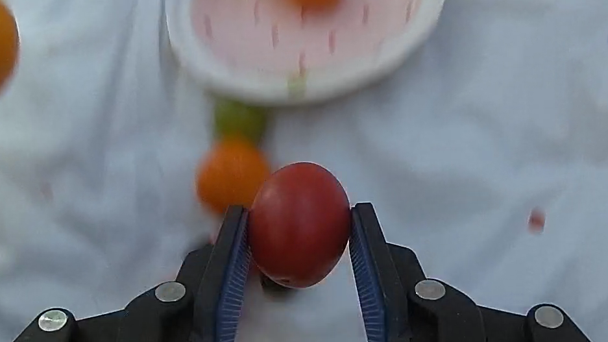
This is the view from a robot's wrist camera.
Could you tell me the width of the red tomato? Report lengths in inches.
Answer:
1.2
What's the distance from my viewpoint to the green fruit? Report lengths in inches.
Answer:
9.4
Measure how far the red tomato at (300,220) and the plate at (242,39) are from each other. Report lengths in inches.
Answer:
7.7
